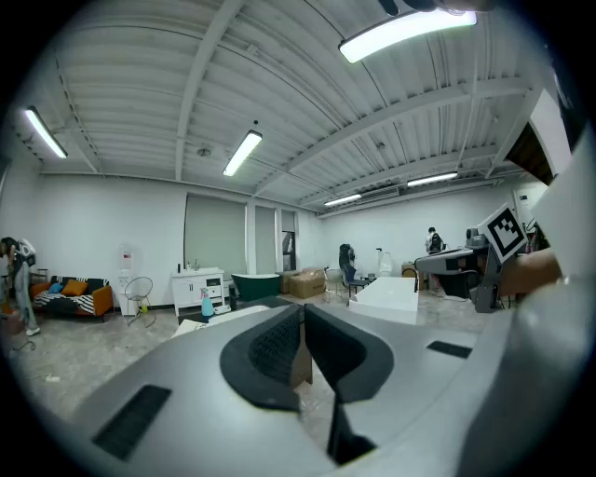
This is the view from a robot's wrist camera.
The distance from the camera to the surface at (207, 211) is 3.01 metres.
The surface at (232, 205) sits 3.48 metres from the camera.
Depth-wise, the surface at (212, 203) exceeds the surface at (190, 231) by 0.41 metres.
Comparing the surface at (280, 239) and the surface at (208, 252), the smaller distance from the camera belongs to the surface at (208, 252).
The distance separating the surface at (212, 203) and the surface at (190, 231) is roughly 0.88 metres.
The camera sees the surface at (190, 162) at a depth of 2.10 metres.
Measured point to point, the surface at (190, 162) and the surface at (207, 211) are 1.21 metres apart.
